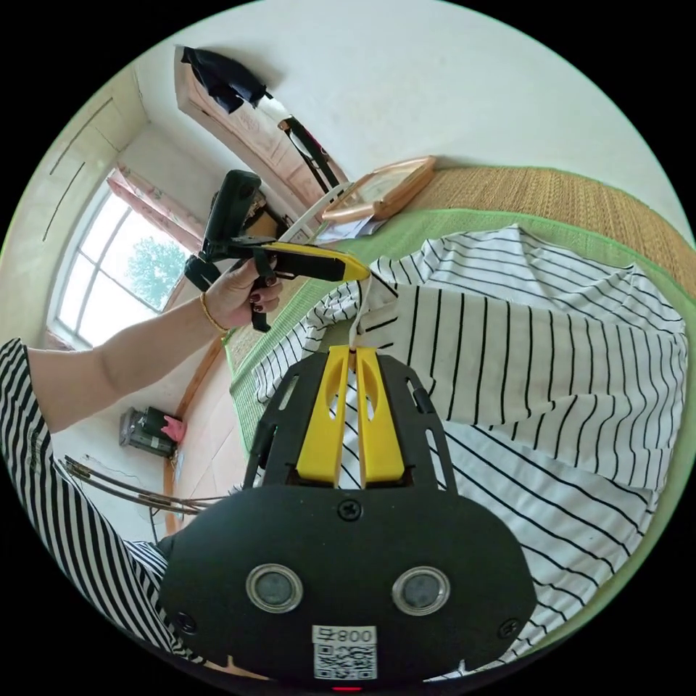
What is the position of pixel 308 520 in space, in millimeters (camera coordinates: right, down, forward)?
(-11, 43, 41)

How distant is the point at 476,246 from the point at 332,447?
45.7 centimetres

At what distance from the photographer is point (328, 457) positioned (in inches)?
2.48

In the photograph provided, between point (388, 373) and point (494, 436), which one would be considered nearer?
point (388, 373)

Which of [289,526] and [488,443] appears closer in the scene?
[289,526]

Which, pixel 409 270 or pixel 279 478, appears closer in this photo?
pixel 279 478

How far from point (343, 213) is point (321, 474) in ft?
2.779

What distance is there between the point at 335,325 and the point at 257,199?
2.424 m

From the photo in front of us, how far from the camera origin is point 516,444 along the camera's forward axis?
0.581 feet

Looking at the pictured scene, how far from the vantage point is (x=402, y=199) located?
549mm

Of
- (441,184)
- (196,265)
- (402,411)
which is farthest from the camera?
(196,265)

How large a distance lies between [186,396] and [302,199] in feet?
12.348

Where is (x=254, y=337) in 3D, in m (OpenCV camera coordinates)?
(-0.384, -0.065, 0.743)

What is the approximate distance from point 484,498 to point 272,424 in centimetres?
25.7

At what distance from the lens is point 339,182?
1.017m

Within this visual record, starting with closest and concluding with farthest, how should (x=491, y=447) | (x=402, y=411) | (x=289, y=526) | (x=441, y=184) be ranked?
(x=289, y=526) → (x=402, y=411) → (x=491, y=447) → (x=441, y=184)

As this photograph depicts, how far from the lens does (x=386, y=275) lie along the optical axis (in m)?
0.423

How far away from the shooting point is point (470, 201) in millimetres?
407

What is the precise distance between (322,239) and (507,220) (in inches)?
28.07

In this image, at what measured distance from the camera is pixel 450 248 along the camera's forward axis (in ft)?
1.210

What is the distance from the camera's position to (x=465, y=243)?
358 mm

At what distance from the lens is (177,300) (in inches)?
99.45

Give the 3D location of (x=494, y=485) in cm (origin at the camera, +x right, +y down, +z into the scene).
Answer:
(17.0, 15.5, 17.3)
